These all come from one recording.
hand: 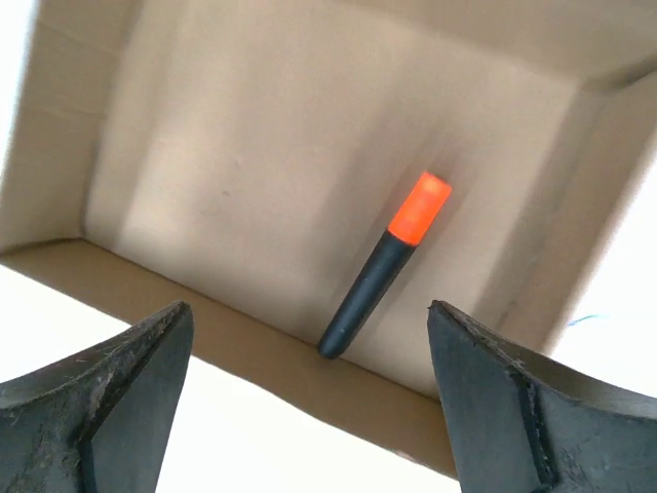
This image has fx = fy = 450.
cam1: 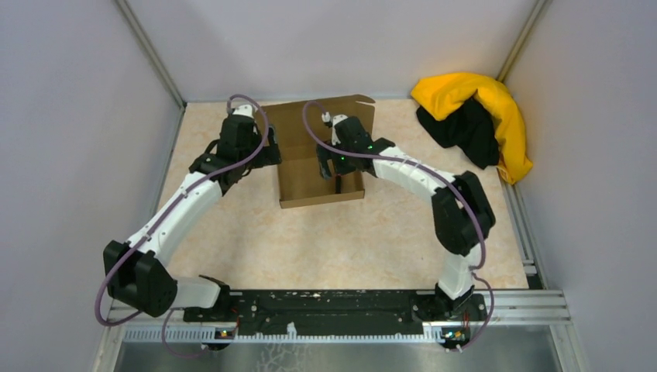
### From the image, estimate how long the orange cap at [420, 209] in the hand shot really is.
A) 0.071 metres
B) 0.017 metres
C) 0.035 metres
C

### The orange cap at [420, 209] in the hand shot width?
0.016 metres

